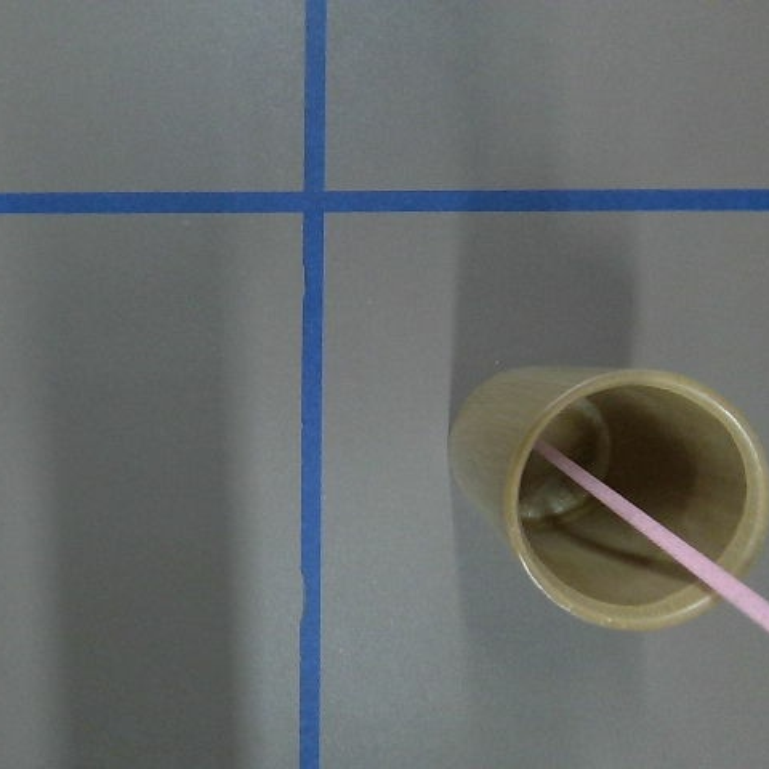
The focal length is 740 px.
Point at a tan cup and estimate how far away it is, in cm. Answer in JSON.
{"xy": [651, 431], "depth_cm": 29.9}
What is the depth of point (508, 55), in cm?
35.1
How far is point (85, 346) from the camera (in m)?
0.36
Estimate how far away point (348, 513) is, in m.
0.36
